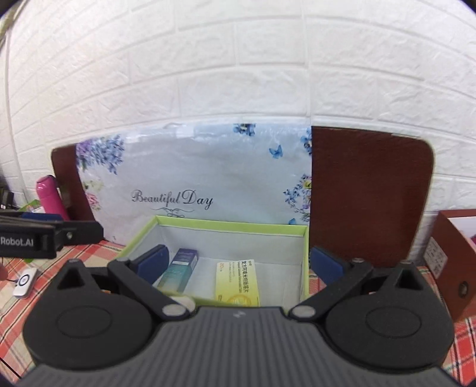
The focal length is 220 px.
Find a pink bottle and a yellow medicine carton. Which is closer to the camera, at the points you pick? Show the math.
Pink bottle: pixel (52, 193), depth ~ 42.2 cm
Yellow medicine carton: pixel (238, 281), depth ~ 32.8 cm
Comparison: 32.8 < 42.2
Closer: yellow medicine carton
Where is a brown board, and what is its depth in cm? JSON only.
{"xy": [369, 193], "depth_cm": 29.2}
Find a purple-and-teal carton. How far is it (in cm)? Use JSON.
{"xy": [181, 269], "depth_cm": 35.8}
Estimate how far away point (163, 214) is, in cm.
40.0
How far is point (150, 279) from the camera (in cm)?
10.2
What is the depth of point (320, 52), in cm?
24.8
